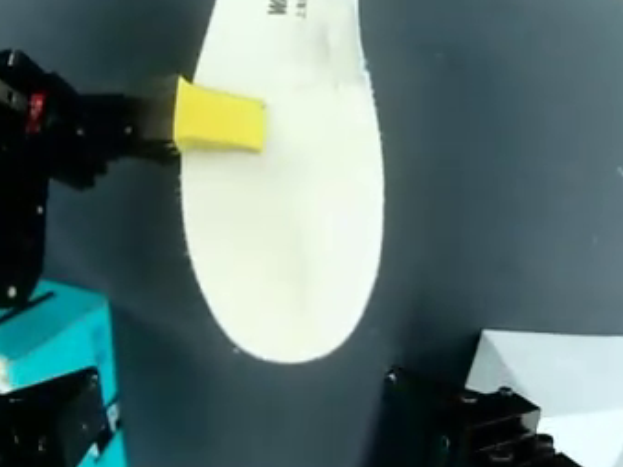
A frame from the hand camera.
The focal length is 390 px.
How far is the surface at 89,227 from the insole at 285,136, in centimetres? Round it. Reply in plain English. Somewhere around 29 centimetres.
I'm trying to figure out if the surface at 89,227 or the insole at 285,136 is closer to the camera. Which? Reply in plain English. The insole at 285,136, I think.
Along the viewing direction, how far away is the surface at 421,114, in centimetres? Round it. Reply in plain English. Looks like 31 centimetres.
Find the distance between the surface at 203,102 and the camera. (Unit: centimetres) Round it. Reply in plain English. It's 14 centimetres away.
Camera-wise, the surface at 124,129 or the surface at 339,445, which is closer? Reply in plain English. The closer one is the surface at 124,129.
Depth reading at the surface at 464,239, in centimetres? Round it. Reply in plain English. Estimated at 33 centimetres.
